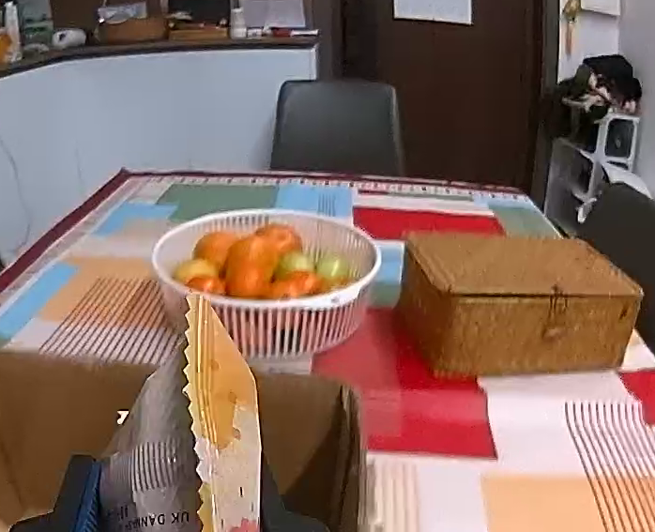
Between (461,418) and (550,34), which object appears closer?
(461,418)

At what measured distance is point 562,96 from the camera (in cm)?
214.1

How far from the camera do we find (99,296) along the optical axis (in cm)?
68.6

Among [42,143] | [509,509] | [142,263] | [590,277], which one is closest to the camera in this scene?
[509,509]

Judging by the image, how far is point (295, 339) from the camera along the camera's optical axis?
57.3 cm

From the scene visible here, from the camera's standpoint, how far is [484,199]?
1132 mm

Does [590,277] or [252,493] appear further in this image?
[590,277]

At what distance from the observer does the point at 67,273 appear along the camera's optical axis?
0.742 m

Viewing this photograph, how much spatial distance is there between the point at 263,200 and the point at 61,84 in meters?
1.246

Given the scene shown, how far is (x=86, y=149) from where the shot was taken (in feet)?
6.602

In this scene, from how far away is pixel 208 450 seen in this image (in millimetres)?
83

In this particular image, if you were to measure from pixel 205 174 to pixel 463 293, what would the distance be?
80.2 centimetres

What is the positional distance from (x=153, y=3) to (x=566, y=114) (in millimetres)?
1700

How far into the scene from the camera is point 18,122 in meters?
1.566

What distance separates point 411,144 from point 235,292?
205.8cm

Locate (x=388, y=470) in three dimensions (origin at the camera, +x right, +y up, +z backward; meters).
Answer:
(0.056, -0.162, -0.450)

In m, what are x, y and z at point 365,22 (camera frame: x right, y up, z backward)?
(0.205, 1.007, -2.284)

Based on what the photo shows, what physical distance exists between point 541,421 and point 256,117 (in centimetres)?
165.8

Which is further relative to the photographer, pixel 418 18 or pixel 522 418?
pixel 418 18

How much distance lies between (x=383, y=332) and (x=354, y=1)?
198.0 cm

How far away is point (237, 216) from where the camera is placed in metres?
0.766

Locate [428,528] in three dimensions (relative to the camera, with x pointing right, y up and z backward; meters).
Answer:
(0.084, -0.189, -0.396)

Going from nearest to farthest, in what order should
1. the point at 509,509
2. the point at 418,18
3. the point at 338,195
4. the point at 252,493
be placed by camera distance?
the point at 252,493
the point at 509,509
the point at 338,195
the point at 418,18
